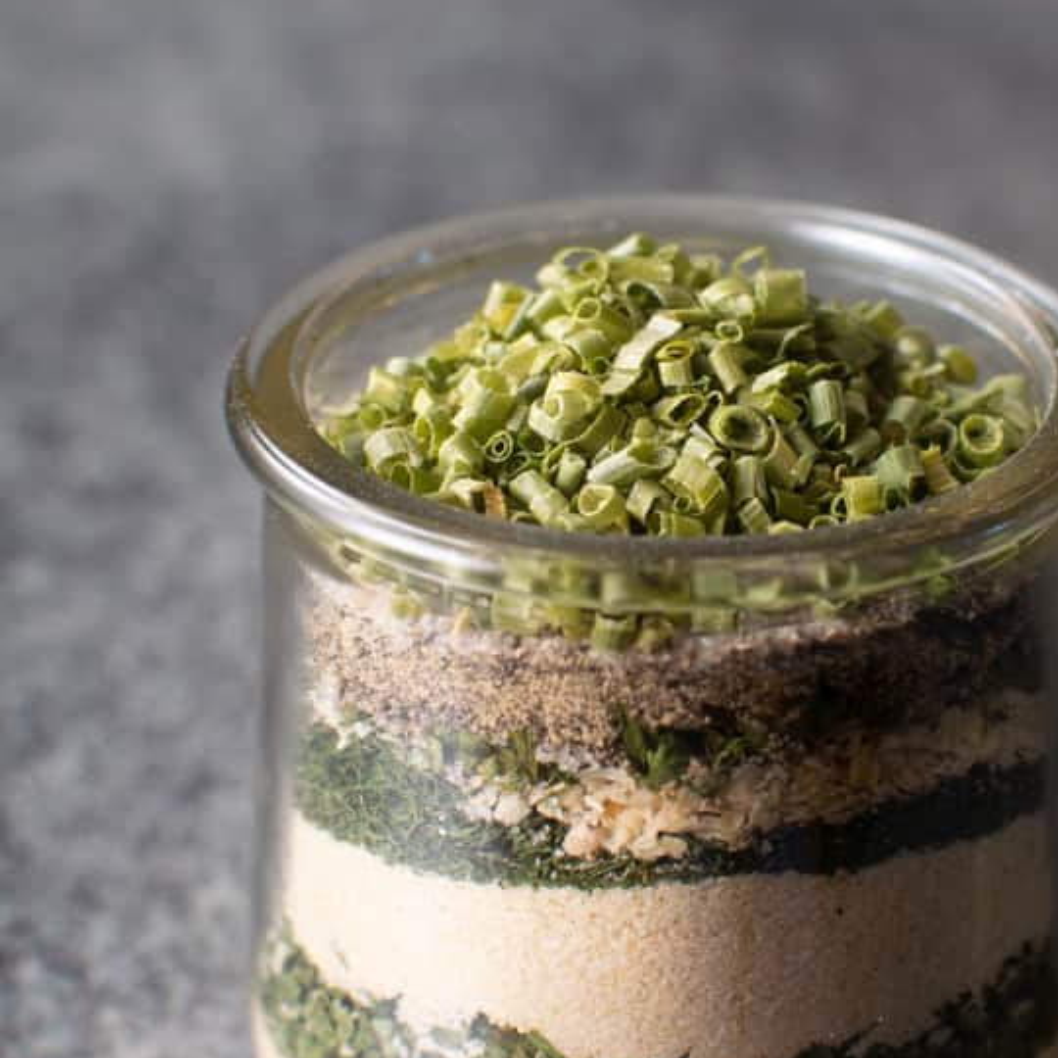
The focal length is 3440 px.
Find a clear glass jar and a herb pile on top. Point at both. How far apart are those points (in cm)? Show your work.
Clear glass jar: pixel (669, 817), depth ≈ 26.7 cm
Herb pile on top: pixel (680, 404), depth ≈ 28.2 cm
Difference across the image ≈ 3.2 cm
Depth difference = 28.2 - 26.7 = 1.5 cm
Distance = √(difference across the image² + depth difference²) = √(3.2² + 1.5²) = 3.5 cm
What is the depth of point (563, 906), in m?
0.271
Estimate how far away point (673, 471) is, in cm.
27.5
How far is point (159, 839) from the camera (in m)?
0.360
